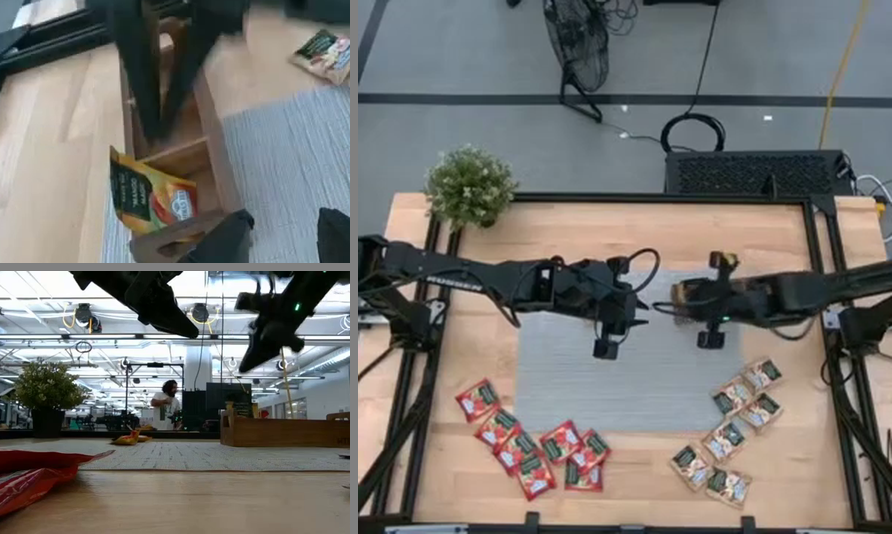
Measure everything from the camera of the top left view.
Estimate depth: the spot at 69,138. (in centimetres) Tell me briefly.
The spot at 69,138 is at a depth of 44.6 centimeters.
The spot at 75,160 farther than the spot at 130,115 by in centimetres? Answer in a sentence.
Behind the spot at 130,115, at a greater camera distance, sits the spot at 75,160, by 10.3 centimeters.
Check which of the spot at 269,211 and the spot at 109,205 is farther from the camera. Answer in a sentence.
Given the spot at 269,211 and the spot at 109,205, the farther one from the lens is the spot at 109,205.
How far does the spot at 316,126 lie from the point of view of this shot in centimetres? Answer in a sentence.
From the lens, the spot at 316,126 is about 32.2 centimeters away.
In three-dimensional space, how far apart are the spot at 69,138 and the spot at 109,205 in centimetres? Reply in plain English.
Straight-line distance, the spot at 69,138 to the spot at 109,205: 11.6 centimeters.
Depth estimate for the spot at 42,207, please. (in centimetres) Answer in a sentence.
The distance between the lens and the spot at 42,207 is 39.8 centimeters.
